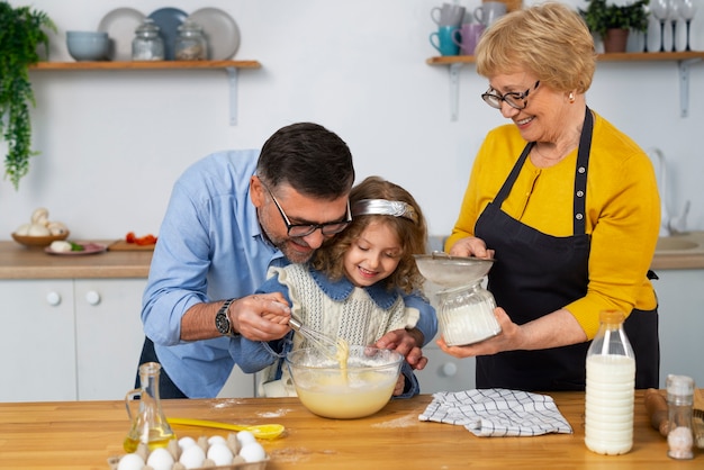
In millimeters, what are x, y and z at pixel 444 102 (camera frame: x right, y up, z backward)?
(406, 579, -4121)

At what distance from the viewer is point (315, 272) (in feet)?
7.75

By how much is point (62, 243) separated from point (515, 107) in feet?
7.35

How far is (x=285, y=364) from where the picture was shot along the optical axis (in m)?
2.30

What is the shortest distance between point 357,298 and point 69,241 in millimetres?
2096

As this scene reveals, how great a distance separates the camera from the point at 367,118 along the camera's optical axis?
13.5ft

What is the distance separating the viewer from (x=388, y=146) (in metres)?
4.14

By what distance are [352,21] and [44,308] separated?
1.74 m

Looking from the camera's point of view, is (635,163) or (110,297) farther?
(110,297)

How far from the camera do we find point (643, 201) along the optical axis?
81.0 inches

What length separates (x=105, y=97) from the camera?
4066 millimetres

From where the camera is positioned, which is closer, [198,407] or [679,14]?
[198,407]

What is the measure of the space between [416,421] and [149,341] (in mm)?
973

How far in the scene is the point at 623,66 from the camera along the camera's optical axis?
410 cm

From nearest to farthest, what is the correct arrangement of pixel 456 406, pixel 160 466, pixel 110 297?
pixel 160 466 → pixel 456 406 → pixel 110 297

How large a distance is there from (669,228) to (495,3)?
1.24 m

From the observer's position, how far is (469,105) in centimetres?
411

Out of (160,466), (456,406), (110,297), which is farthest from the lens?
(110,297)

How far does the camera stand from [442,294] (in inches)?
75.7

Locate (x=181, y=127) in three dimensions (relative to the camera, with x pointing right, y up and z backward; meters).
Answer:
(-0.74, 0.47, -4.09)

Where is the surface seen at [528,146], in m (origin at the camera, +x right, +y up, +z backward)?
(0.43, 0.22, -2.32)

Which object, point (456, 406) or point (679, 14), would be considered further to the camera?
point (679, 14)

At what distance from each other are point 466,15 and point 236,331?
2.39 meters
